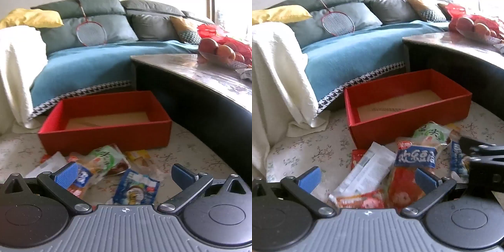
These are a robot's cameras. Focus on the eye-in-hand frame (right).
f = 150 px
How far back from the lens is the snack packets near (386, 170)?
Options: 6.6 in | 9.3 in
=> 9.3 in
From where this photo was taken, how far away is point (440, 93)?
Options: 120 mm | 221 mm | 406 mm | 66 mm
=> 406 mm
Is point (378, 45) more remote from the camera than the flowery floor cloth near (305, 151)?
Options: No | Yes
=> Yes
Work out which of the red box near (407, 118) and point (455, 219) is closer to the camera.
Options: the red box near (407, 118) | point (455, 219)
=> point (455, 219)
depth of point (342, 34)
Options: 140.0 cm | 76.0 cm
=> 76.0 cm
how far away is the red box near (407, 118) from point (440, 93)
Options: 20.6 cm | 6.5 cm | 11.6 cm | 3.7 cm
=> 20.6 cm
